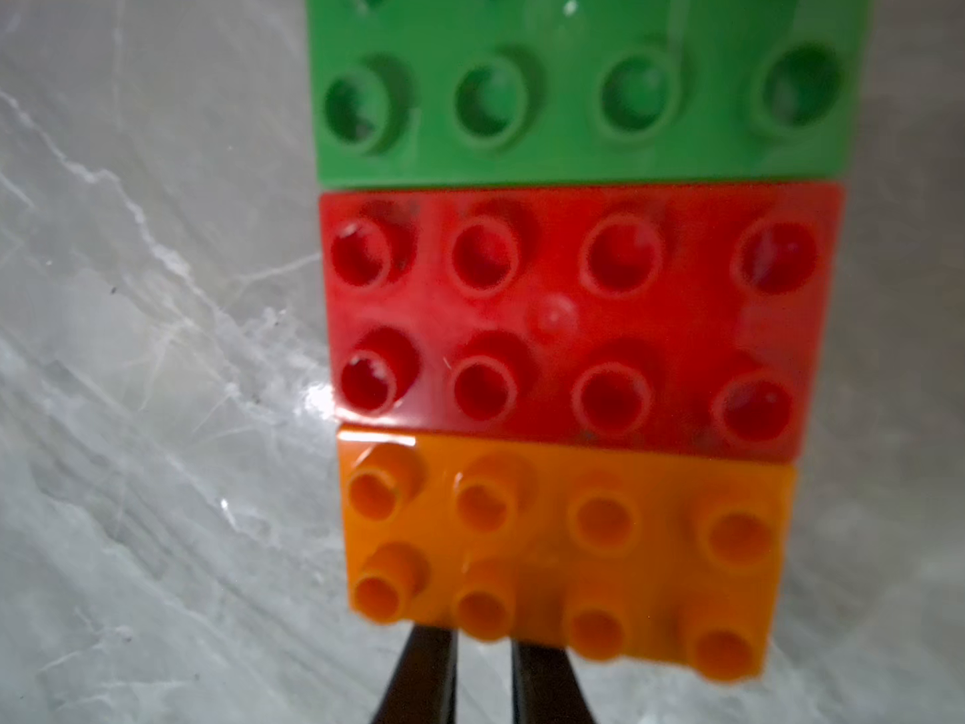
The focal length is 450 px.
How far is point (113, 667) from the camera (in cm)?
15.1
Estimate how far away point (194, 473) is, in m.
0.126
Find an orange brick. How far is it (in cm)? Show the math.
Position in the image: (560, 553)
Opposite edges: (345, 537), (779, 576)
Span in pixels = sqrt((779 - 345)**2 + (576 - 537)**2) = 436 px
Real span ~ 6.2 cm
Distance = focal length * real span / span in pixels = 450 * 6.2 / 436 = 6.4 cm
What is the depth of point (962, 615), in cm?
9.4
